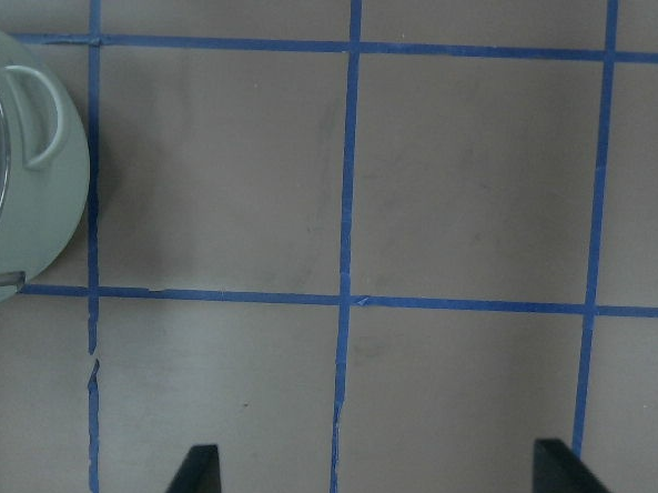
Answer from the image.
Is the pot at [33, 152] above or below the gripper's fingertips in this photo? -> above
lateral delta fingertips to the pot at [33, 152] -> 23.0 centimeters to the left
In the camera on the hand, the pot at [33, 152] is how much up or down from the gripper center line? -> 11.8 centimeters up
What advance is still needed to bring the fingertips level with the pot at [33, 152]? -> 21.9 centimeters
